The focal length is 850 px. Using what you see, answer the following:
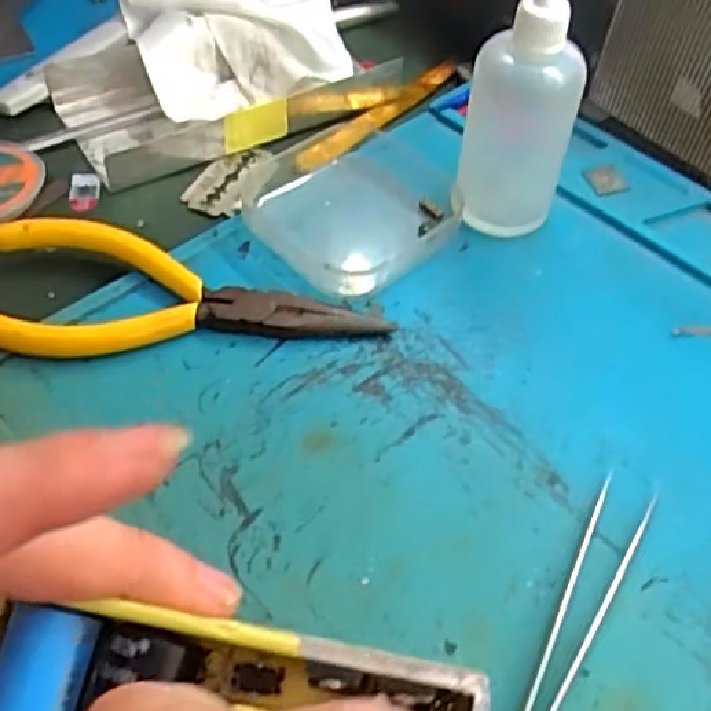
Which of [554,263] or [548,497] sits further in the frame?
[554,263]

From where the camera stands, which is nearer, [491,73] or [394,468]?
[394,468]

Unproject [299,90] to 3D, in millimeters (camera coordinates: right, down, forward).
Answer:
(-22, -104, 332)

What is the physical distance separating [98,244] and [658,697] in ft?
0.680

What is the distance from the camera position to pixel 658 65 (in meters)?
0.312

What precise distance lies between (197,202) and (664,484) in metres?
0.184

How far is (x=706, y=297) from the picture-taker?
281 mm

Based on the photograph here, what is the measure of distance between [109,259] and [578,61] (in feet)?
0.534

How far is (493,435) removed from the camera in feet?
0.801

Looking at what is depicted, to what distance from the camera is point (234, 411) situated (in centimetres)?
24.6

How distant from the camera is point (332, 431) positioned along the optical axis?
24.4 cm

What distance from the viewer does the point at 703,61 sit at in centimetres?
30.3

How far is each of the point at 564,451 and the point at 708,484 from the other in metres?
0.041

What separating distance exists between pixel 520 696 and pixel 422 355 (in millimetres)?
106

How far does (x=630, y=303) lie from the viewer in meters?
0.279

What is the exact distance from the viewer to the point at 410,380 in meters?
0.256

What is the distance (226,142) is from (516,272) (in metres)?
0.122

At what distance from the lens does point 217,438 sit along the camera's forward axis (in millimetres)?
239

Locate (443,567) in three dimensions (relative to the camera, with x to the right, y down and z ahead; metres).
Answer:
(0.023, 0.055, 0.218)

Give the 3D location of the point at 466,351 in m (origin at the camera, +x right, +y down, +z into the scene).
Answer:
(0.035, -0.001, 0.264)

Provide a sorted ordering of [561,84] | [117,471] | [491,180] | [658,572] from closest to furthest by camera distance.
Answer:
[117,471] → [658,572] → [561,84] → [491,180]

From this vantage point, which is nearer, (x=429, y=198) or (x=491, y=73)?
(x=491, y=73)

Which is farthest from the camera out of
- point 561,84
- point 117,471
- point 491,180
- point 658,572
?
point 491,180
